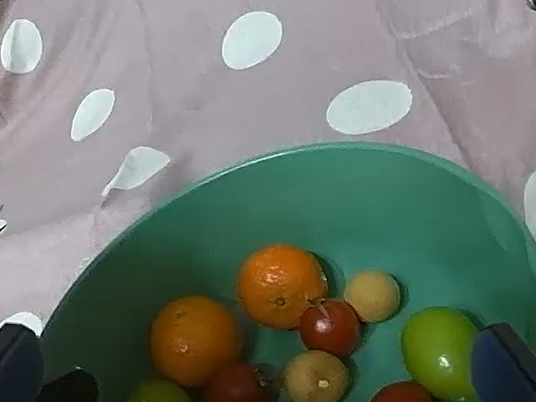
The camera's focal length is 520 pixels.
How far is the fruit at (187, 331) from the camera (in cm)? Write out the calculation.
Actual span ~ 4.2 cm
Opposite edges: (167, 304), (218, 373)
Apparent span = sqrt((218 - 167)**2 + (373 - 304)**2) = 86 px
Depth = focal length * actual span / apparent span = 520 * 4.2 / 86 = 25.4 cm
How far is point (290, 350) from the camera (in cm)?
24.6
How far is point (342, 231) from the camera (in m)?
0.252
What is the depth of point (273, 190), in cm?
25.5
